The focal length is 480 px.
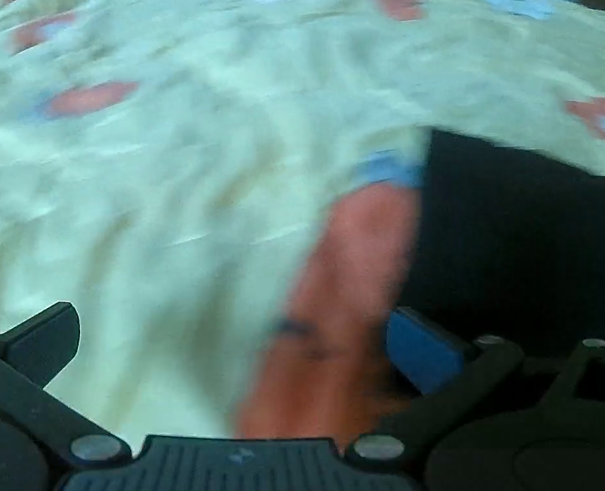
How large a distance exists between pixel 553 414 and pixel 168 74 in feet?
1.186

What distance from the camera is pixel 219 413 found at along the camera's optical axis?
169 mm

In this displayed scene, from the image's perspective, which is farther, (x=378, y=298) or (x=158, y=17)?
(x=158, y=17)

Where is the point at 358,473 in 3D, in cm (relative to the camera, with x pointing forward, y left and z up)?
(5.9, -0.8, -3.0)

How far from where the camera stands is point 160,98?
0.328 meters

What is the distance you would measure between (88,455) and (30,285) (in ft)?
0.573

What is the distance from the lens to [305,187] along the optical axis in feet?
0.862

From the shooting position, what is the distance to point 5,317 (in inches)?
7.46

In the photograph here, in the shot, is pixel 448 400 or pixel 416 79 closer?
pixel 448 400

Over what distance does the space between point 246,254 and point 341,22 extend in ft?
1.046

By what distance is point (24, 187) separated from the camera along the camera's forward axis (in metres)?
0.255

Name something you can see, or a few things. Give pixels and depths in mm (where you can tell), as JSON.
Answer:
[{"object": "black pants", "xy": [582, 265]}, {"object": "yellow flowered bedspread", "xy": [116, 181], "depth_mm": 260}]

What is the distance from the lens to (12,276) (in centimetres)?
20.7

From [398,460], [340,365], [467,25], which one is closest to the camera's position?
[398,460]

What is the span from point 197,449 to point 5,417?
33mm

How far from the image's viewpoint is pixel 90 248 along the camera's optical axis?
0.731 ft

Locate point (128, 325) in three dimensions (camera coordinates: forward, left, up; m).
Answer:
(0.194, 0.072, -0.034)

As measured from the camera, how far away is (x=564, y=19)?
533 millimetres
